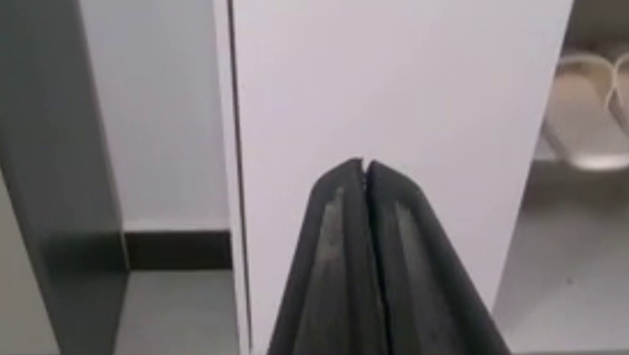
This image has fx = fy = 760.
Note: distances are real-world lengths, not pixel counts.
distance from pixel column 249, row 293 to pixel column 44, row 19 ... 32.8 cm
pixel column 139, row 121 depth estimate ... 93.9 cm
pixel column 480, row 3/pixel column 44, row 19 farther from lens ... pixel column 44, row 19
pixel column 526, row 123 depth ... 62.6 cm
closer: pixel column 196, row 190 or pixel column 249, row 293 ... pixel column 249, row 293
